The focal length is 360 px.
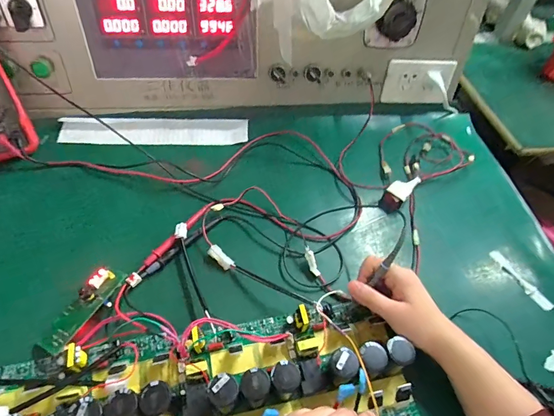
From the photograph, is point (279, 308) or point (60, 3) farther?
point (60, 3)

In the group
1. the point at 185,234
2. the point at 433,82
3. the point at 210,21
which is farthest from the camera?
the point at 433,82

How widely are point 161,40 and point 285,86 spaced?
0.671 feet

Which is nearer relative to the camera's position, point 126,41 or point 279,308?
point 279,308

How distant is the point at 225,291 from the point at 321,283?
0.406ft

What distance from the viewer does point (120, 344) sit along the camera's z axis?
393 mm

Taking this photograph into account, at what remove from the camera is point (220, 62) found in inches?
22.41

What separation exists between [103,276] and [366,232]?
35.0 centimetres

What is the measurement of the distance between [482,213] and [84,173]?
0.605 m

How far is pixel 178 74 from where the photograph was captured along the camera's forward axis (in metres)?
0.574

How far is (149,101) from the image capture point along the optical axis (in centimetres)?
59.5

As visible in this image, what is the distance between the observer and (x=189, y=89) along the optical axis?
595mm

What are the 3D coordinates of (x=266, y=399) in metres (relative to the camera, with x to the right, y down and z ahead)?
(-0.011, 0.197, 0.371)

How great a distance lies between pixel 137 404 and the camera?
329mm

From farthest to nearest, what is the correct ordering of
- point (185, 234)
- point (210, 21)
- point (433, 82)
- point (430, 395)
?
point (433, 82) → point (210, 21) → point (185, 234) → point (430, 395)

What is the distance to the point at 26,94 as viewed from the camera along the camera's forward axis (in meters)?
0.555

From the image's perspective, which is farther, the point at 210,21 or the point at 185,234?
the point at 210,21

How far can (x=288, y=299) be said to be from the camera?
1.425ft

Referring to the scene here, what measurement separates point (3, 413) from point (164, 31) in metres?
0.500

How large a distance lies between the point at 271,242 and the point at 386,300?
173 millimetres

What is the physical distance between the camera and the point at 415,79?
59.8cm

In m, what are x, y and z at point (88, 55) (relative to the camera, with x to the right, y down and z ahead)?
(-0.283, -0.228, 0.540)

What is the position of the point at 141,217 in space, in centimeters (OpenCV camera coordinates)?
(-20.7, 1.4, 55.2)
